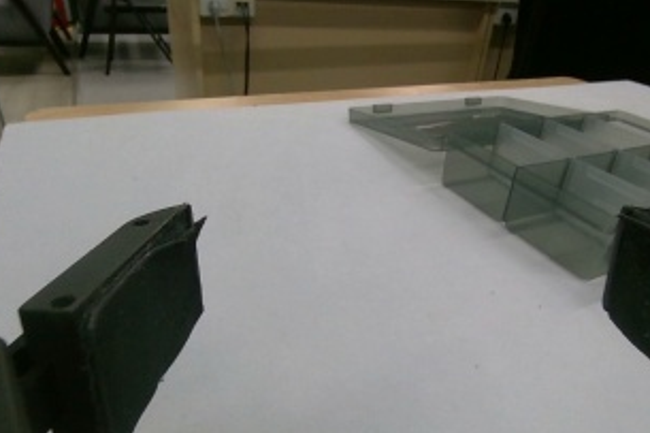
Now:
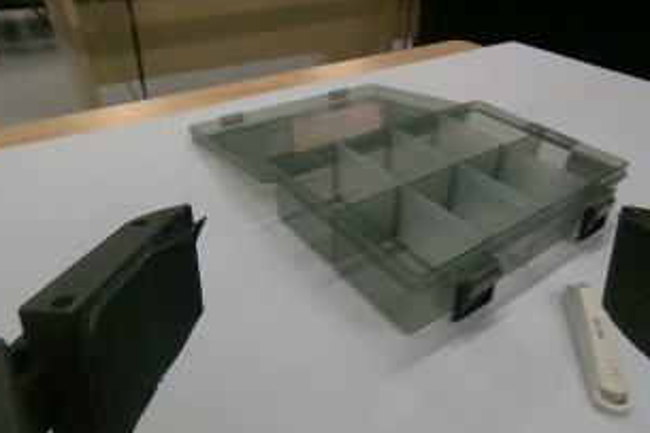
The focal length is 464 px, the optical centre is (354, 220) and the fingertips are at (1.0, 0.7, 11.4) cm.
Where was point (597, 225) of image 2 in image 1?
out of view
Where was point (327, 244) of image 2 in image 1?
[500, 204]
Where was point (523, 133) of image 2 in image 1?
out of view
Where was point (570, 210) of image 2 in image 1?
out of view
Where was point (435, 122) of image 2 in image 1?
[582, 122]
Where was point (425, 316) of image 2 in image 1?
[601, 267]
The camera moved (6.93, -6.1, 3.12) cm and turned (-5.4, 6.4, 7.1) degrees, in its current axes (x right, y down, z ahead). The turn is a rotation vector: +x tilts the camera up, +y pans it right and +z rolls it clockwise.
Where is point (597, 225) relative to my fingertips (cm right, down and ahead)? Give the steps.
In image 1: out of view, so can't triangulate
Estimated depth ≈ 29.4 cm
Right of the camera = (x − centre x) × depth / focal length = (597 − 354) × 29.4 / 464 = 15.4 cm
Down from the camera = (y − centre y) × depth / focal length = (225 − 220) × 29.4 / 464 = 0.3 cm
Offset = (right, down, depth) − fingertips = (15.4, 0.3, 29.4) − (1.0, 0.7, 11.4) = (14.4, -0.4, 18.0) cm
Is that point where the fingertips would close? no
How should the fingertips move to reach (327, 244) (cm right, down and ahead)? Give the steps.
In image 1: (500, 204)
Lens distortion: small
With the camera's turn undone = (500, 204) rotated by (5.4, -6.4, -7.1) degrees = (440, 147)
Shift in x = 440 − 327 = 113 px
Pixels from centre = 440 − 354 = 86 px
Depth = (focal length × move right − pixels from centre × move ahead) / shift = (464 × 6.93 − 86 × 3.12) / 113 = (3215.52 − 268.32) / 113 = 2947.2 / 113 = 26.1 cm
Right of the camera = (x − centre x) × depth / focal length = (327 − 354) × 26.1 / 464 = -1.5 cm
Down from the camera = (y − centre y) × depth / focal length = (244 − 220) × 26.1 / 464 = 1.4 cm
Offset = (right, down, depth) − fingertips = (-1.5, 1.4, 26.1) − (1.0, 0.7, 11.4) = (-2.5, 0.7, 14.7) cm
Is that point where the fingertips would close? no
